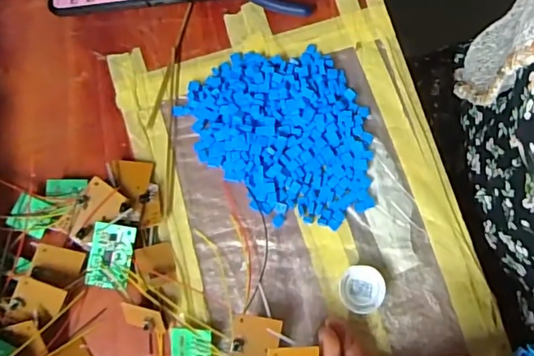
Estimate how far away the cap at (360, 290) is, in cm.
34.4
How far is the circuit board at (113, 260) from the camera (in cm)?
35.3
